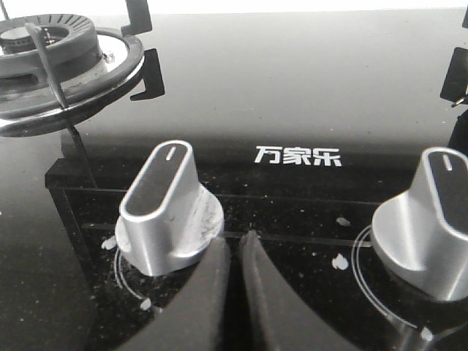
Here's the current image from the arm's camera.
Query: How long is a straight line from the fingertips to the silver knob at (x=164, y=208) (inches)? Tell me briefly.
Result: Measured from the fingertips, the silver knob at (x=164, y=208) is 1.1 inches away.
